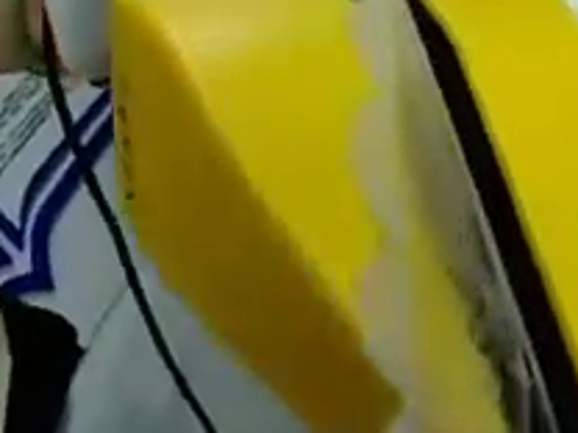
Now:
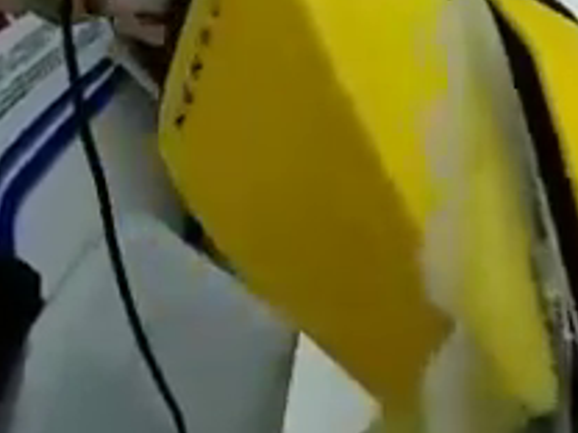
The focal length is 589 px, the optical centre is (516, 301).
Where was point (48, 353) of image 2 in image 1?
[92, 403]
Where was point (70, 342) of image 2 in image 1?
[112, 388]
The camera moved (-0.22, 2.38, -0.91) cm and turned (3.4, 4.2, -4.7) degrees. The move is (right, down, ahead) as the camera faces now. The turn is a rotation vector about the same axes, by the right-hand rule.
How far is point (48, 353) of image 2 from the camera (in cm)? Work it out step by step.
In image 1: (92, 403)
Lens distortion: too large to triangulate
Estimated depth ≈ 26.5 cm
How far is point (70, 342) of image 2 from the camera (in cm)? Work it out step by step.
In image 1: (112, 388)
Lens distortion: too large to triangulate
Estimated depth ≈ 27.5 cm
